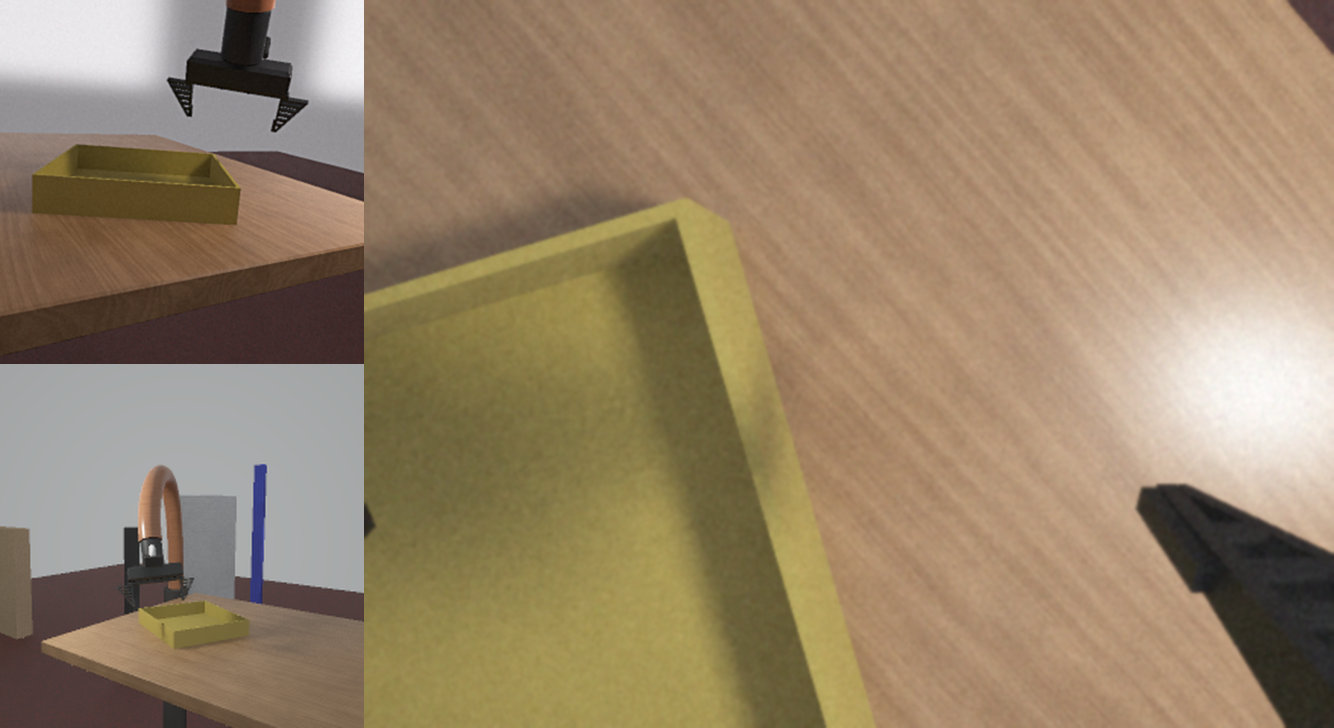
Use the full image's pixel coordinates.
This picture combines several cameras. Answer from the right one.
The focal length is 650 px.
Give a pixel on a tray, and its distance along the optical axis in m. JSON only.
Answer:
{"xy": [593, 497], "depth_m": 0.187}

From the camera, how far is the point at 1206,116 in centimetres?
17.3

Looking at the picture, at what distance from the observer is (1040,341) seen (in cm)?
18.0

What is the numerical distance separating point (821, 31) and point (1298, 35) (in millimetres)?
126

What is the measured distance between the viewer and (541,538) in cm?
18.9

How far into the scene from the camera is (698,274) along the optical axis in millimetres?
143

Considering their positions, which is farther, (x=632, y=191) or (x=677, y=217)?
(x=632, y=191)

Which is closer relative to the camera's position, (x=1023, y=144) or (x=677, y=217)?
(x=677, y=217)

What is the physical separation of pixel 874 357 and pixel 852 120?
65mm

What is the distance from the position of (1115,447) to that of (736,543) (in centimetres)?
11.1

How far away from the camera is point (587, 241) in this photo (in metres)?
0.14

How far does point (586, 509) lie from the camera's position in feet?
0.62

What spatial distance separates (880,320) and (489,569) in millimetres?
136

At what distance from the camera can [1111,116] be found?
17.4 centimetres

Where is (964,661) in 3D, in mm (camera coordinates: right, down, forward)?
(34, 87, 189)

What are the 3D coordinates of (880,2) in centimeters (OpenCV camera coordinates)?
(0.8, -9.7, 17.5)

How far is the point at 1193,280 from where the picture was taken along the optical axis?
177 mm
